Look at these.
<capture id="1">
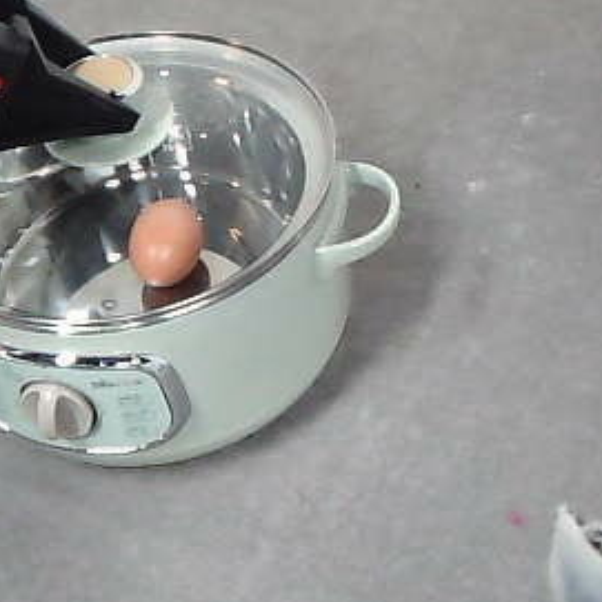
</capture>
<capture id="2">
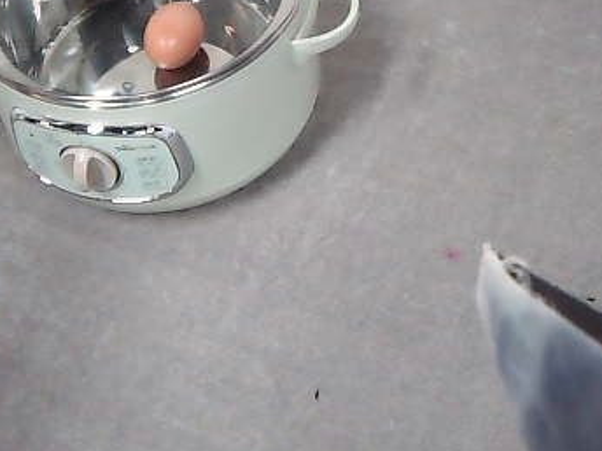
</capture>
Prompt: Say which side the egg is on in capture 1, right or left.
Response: left

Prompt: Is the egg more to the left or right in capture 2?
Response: left

